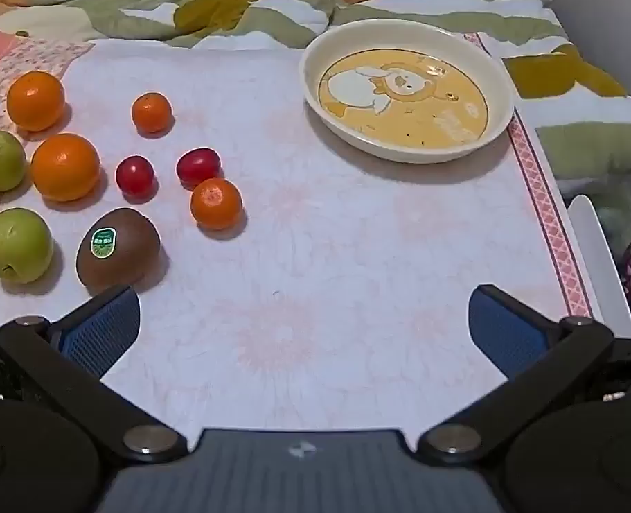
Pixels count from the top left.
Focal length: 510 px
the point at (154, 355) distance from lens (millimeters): 322
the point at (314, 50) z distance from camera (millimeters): 460
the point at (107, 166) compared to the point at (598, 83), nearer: point at (107, 166)
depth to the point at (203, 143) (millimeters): 431
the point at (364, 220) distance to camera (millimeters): 393
